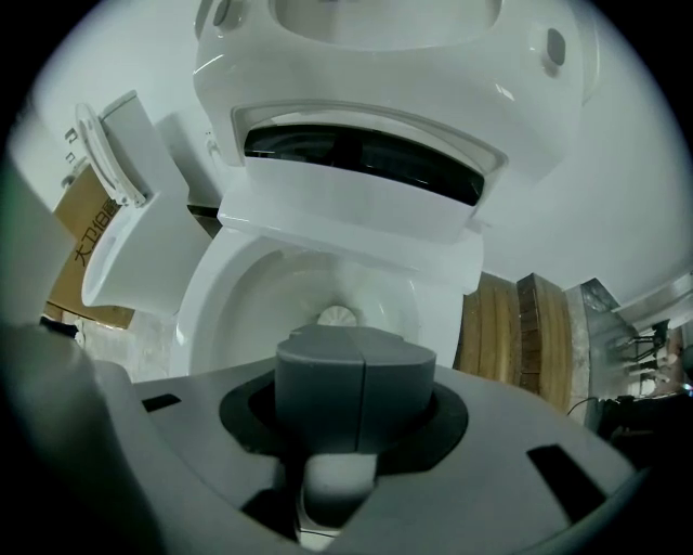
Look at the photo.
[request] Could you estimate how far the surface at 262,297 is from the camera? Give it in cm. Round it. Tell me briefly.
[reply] In camera coordinates, the surface at 262,297 has a depth of 31 centimetres.
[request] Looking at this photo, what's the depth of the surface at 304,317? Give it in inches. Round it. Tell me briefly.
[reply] The surface at 304,317 has a depth from the camera of 15 inches.
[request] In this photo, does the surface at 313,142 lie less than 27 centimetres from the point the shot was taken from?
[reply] yes
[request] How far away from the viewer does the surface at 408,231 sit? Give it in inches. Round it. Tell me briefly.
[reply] From the viewpoint of this photo, the surface at 408,231 is 7 inches away.
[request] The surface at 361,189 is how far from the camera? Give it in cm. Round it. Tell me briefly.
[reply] Seen from the camera, the surface at 361,189 lies at a depth of 17 centimetres.
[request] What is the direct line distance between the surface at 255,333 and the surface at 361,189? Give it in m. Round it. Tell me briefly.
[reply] A string stretched from the surface at 255,333 to the surface at 361,189 would measure 0.32 metres.
